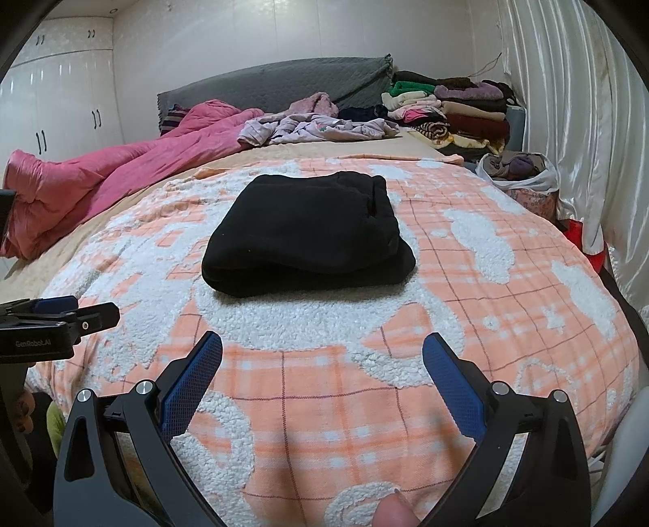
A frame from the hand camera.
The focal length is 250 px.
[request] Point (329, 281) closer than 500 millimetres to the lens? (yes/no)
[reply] Yes
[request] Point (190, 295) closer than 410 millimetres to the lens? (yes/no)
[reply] Yes
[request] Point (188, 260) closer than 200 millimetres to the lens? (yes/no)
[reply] No
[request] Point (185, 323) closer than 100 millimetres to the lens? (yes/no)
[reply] No
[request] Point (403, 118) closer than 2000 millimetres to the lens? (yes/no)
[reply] Yes
